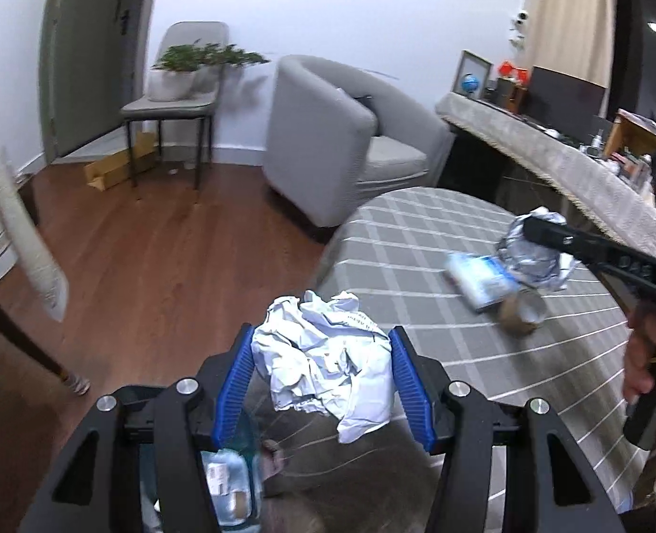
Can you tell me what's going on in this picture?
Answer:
A gripper with blue pads holds a crumpled white piece of paper in a room with a cloth-covered round table, a grey armchair, a potted plant on a chair and a desk in the background.
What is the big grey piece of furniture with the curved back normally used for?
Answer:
Sitting on
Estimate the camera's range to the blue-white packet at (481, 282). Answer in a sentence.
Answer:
The depth is 223 millimeters.
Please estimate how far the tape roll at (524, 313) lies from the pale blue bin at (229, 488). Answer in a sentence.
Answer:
The distance is about 589 millimeters.
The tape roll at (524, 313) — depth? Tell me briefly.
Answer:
203 millimeters, roughly.
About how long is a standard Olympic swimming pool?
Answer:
50 metres
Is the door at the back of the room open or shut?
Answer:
It looks shut
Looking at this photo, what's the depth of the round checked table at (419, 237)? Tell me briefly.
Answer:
Maybe 294 millimeters.
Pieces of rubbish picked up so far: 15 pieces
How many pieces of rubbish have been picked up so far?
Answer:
So far, 15 pieces of rubbish have been picked up.
